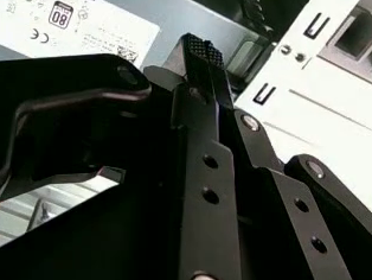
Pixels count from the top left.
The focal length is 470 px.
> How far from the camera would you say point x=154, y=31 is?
around 21cm
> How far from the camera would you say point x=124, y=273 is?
around 7cm
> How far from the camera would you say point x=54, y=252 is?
around 7cm
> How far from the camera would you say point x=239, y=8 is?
around 22cm
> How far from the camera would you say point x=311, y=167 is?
around 12cm
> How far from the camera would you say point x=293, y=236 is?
around 9cm
